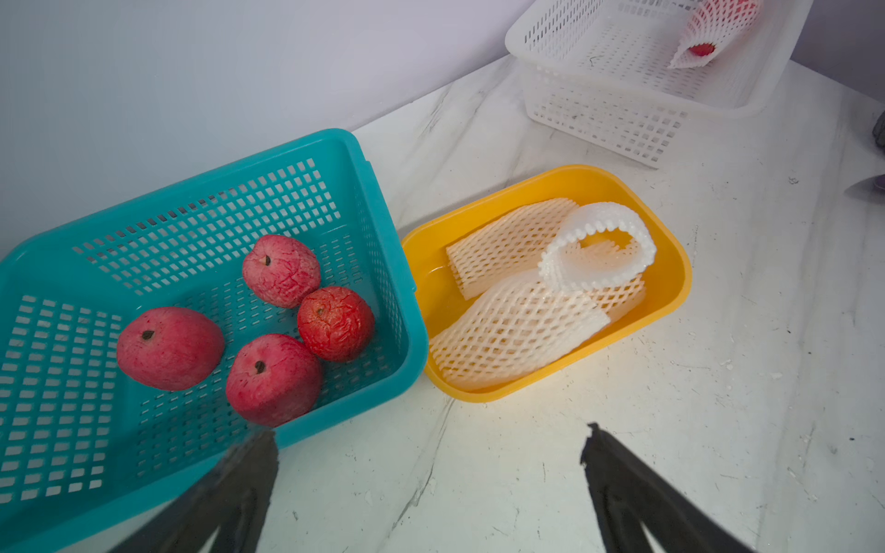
Out of the teal basket at column 109, row 444 and the red apple at column 170, row 344, which is farther from where the gripper's fingertips are?
The teal basket.
In this wrist camera shot, should the yellow tray at column 582, row 183 be moved to the right or to the left to line up with the gripper?
Left.
Would the fingertips stop short of the yellow tray at column 582, row 183 with the gripper advancing 20 cm? Answer yes or no.
Yes.
To put the teal basket at column 109, row 444 at the yellow tray at column 582, row 183, which way in the frame must it move? Answer with up or down.
Up.
